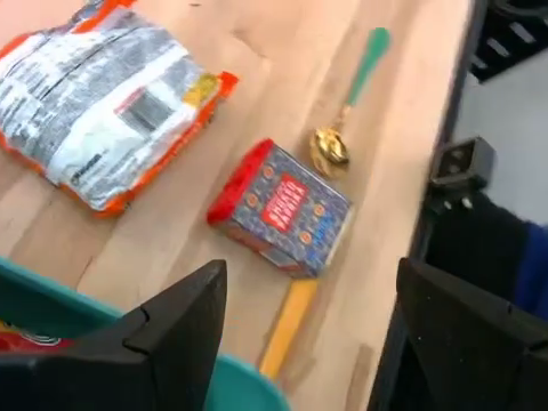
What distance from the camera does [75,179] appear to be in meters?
0.21

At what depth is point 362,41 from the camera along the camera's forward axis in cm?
36.7

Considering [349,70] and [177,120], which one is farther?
[349,70]

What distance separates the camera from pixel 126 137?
0.22 metres

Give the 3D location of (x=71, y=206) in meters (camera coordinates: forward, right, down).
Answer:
(0.233, -0.127, 0.000)

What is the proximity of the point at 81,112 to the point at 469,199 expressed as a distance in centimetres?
30.8

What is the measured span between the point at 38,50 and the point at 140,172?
8.5 centimetres

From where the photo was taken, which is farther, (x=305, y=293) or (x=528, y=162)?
(x=528, y=162)

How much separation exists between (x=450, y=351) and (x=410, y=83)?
36.1 centimetres

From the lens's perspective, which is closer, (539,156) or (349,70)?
(349,70)

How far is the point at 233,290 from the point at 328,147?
13.7cm

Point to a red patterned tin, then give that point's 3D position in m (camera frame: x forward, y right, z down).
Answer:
[283,211], at (0.244, 0.006, 0.004)

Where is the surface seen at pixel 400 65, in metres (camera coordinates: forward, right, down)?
(0.384, 0.132, -0.146)

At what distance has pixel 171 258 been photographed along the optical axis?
0.825 feet

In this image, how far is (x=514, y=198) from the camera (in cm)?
172.0

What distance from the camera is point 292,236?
0.24 metres

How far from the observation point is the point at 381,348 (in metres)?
0.31

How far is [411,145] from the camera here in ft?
1.21

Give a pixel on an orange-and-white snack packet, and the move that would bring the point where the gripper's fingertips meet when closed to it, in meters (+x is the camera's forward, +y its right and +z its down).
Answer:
(95, 97), offset (0.104, -0.114, -0.082)
